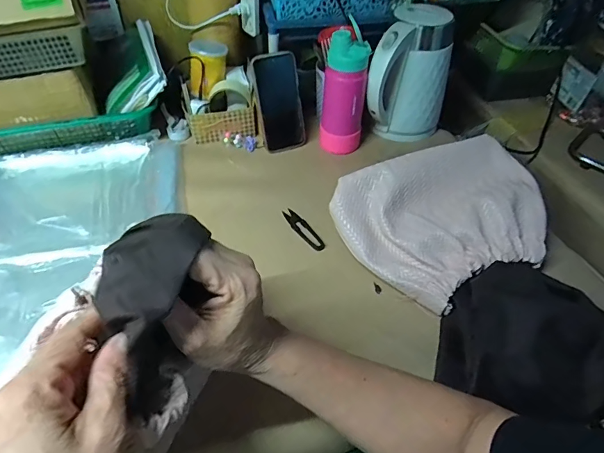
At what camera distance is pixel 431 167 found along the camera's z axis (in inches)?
24.01

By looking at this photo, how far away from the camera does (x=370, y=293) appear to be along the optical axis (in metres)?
0.568

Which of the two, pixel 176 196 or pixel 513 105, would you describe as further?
pixel 513 105

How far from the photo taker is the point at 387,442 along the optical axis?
0.332 metres

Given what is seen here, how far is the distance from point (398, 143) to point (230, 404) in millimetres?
580

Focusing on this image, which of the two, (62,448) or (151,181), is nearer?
(62,448)

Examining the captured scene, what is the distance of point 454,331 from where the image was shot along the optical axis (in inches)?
20.04

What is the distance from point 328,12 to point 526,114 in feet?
1.841

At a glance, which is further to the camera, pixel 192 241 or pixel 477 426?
pixel 477 426

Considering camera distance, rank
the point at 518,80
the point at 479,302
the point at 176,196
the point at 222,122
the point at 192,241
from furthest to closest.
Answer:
the point at 518,80 > the point at 222,122 > the point at 176,196 > the point at 479,302 > the point at 192,241

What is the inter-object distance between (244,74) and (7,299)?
547 mm

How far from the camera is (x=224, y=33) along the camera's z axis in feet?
2.662

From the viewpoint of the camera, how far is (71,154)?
0.708 m

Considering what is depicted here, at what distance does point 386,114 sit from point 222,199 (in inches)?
13.78

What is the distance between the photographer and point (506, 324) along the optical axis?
511 millimetres

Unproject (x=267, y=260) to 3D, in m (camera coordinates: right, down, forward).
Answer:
(-0.051, 0.050, 0.612)

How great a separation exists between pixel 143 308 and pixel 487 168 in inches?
21.99

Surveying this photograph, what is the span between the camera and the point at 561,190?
799 millimetres

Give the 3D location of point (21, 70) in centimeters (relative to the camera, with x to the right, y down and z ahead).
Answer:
(-43.1, -24.0, 63.1)

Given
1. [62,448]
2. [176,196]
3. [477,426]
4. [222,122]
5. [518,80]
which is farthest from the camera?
[518,80]

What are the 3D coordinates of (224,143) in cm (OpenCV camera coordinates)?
(-14.9, -15.9, 78.7)

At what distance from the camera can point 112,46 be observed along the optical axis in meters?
0.832

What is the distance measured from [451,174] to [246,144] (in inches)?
14.94
